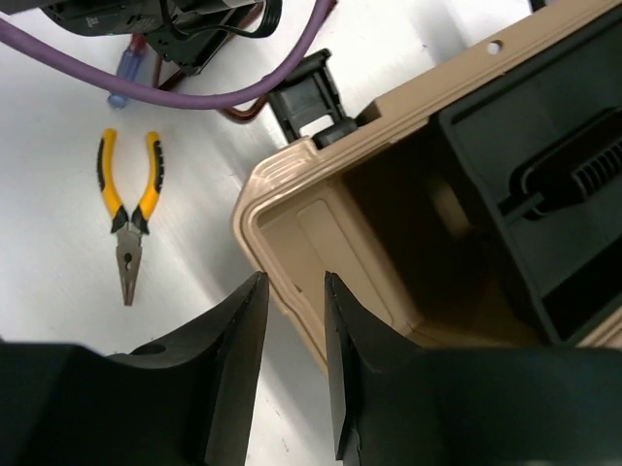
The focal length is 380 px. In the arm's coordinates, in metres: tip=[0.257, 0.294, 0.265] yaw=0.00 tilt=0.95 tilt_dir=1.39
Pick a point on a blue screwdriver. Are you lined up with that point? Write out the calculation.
Blue screwdriver: at (132, 55)
Where the gripper would land if it went straight down: (246, 264)
Gap right in the picture ≈ -0.111 m
Gap up in the picture ≈ 0.197 m
Picture right, in the arm's axes = (cos(yaw), sin(yaw)) = (cos(0.00), sin(0.00)) = (1.000, 0.000)
Picture up, in the arm's axes = (-sin(yaw), cos(yaw)) = (0.000, 1.000)
Move = gap right × picture right + gap up × picture up = -0.111 × (1.000, 0.000) + 0.197 × (0.000, 1.000) = (-0.111, 0.197) m
Goal = tip + move = (0.257, 0.294) + (-0.111, 0.197) = (0.146, 0.491) m
Length of the move = √((-0.111)² + 0.197²) = 0.226 m
Lined up (within 0.02 m)? 0.226 ≥ 0.02, so no
